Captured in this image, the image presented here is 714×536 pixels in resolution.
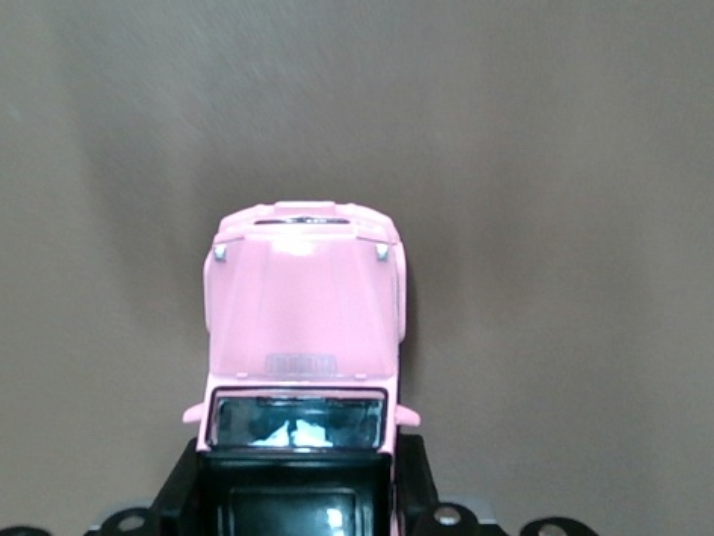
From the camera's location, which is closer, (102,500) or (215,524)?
(215,524)

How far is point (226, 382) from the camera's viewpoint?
140mm

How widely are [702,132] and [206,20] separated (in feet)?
0.474

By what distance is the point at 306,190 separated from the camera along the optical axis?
167mm

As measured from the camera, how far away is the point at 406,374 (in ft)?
0.585

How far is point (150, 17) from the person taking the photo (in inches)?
6.15

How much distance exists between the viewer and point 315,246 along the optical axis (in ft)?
0.454

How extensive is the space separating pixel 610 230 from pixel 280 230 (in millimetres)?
98

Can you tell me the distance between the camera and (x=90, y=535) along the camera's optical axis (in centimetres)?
12.3

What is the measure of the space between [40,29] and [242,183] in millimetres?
69

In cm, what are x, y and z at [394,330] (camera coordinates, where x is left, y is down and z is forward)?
(-0.9, 1.5, 14.3)

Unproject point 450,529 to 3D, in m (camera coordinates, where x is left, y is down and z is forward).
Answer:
(-0.018, 0.050, 0.114)

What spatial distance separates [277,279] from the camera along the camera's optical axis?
0.457ft

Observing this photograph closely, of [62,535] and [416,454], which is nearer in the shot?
[416,454]

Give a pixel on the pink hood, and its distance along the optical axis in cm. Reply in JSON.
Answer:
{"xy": [304, 317], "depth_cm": 14.0}

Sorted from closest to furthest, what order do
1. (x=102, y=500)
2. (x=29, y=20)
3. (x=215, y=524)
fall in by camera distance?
(x=215, y=524)
(x=29, y=20)
(x=102, y=500)

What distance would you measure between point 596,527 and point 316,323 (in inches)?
4.76

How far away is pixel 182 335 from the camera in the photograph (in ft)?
0.565
